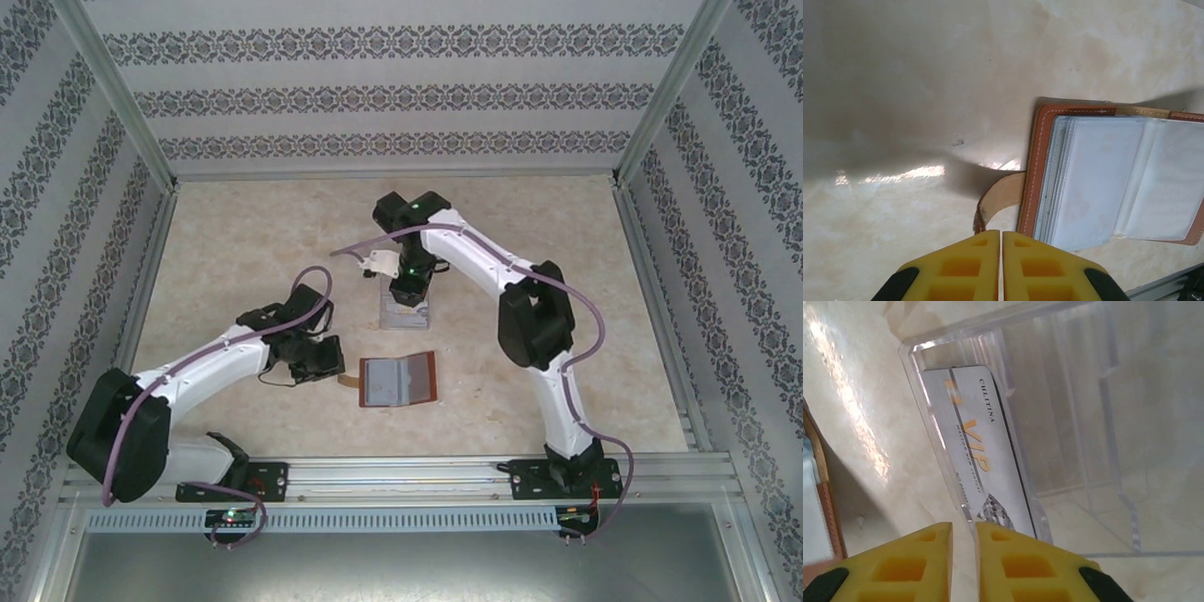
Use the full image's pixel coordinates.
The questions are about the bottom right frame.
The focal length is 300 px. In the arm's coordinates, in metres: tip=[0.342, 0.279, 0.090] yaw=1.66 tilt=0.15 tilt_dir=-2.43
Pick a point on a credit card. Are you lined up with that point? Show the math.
Credit card: pixel (981, 442)
Going straight down, the gripper lands at: (972, 462)
Offset right in the image ~ 0.003 m
Offset up in the image ~ 0.014 m
Image right, in the arm's axes = (cos(yaw), sin(yaw)) = (cos(1.66), sin(1.66)) = (-0.089, 0.996)
Image up, in the arm's axes = (-sin(yaw), cos(yaw)) = (-0.996, -0.089)
Move = offset right * image right + offset up * image up = 0.003 * (-0.089, 0.996) + 0.014 * (-0.996, -0.089) = (-0.014, 0.002) m
New position = tip + move = (0.342, 0.279) + (-0.014, 0.002) = (0.328, 0.281) m
Length of the move = sqrt((-0.014)**2 + 0.002**2) = 0.014 m
Lined up (within 0.02 m)? 0.014 < 0.02, so yes
